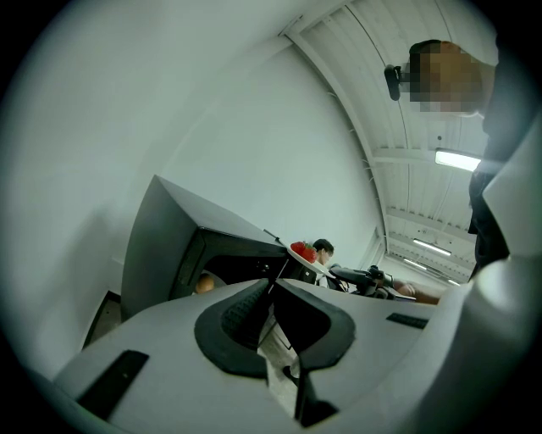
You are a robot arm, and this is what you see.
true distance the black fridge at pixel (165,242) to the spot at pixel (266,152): 0.91 meters
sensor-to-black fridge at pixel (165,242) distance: 0.14 meters
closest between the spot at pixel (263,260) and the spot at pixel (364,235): The spot at pixel (263,260)
